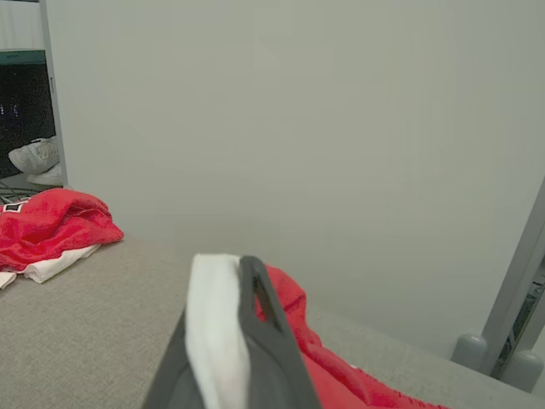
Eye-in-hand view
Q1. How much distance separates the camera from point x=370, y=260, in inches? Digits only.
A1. 26.1

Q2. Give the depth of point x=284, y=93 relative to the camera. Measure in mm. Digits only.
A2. 644

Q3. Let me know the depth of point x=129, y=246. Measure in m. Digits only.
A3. 0.513

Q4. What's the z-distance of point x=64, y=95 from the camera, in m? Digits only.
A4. 0.905

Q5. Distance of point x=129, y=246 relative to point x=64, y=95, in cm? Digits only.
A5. 58.0

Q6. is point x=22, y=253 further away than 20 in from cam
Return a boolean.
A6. false

